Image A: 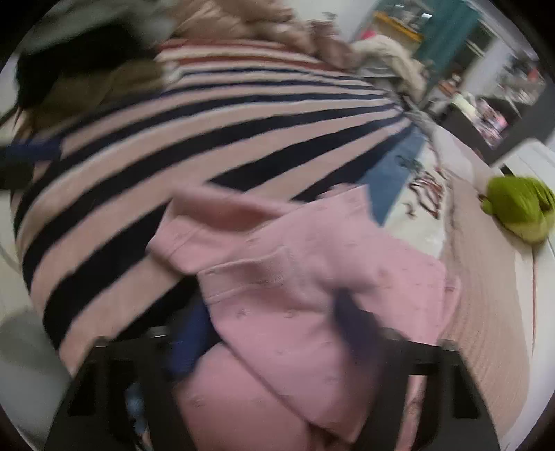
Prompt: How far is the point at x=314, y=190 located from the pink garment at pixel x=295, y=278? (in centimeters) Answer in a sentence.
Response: They're about 13.2 cm apart.

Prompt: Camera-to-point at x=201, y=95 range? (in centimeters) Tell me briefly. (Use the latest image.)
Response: Maybe 25.3 cm.

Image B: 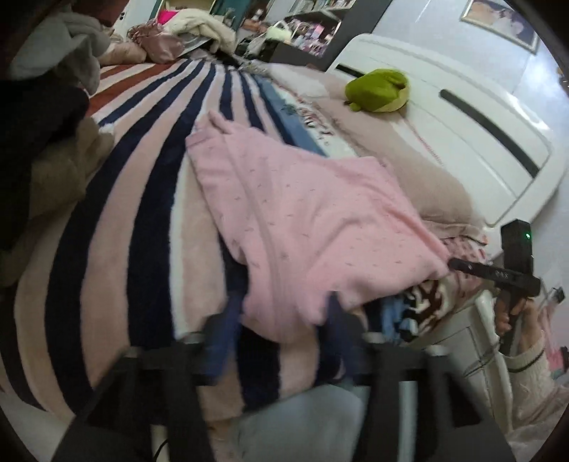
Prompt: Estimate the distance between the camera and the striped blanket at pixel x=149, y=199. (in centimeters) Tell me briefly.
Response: Depth: 17.5 cm.

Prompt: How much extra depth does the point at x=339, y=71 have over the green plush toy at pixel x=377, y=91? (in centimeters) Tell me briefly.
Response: by 50.8 cm

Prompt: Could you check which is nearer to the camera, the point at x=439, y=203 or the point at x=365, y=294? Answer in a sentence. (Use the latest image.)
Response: The point at x=365, y=294 is closer.

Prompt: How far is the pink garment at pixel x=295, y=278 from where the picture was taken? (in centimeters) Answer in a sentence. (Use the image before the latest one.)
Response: The pink garment at pixel x=295, y=278 sits about 11.6 cm away.

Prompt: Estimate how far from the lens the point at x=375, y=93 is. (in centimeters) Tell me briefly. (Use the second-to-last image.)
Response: 78.1 cm from the camera.

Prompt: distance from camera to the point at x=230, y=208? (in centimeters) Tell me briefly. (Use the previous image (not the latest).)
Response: Approximately 14.8 cm.

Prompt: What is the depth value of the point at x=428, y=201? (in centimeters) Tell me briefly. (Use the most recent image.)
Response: 35.4 cm from the camera.

